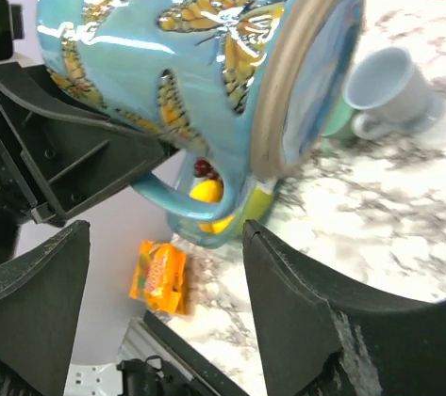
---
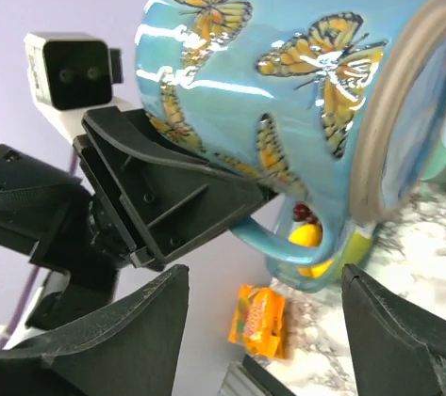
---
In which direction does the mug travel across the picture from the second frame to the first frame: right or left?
left

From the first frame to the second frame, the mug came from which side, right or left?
left

